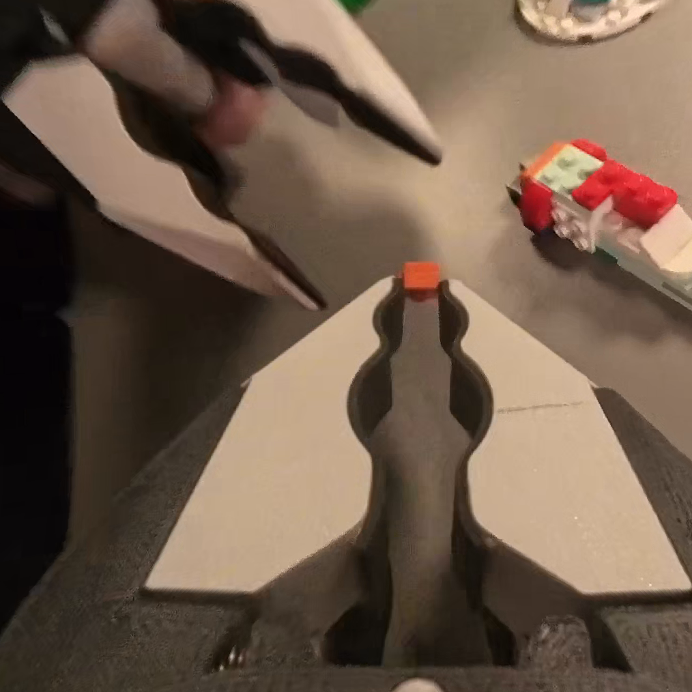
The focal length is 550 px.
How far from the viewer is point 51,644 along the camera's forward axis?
6.6 centimetres

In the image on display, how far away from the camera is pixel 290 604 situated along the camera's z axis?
68 mm

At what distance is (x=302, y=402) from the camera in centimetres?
9.5

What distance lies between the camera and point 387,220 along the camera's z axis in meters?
0.211

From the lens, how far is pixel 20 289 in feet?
0.915

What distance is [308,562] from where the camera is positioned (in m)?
0.069

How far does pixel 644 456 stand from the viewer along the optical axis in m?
0.077

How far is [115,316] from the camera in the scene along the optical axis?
256 mm

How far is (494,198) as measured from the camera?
0.630 feet
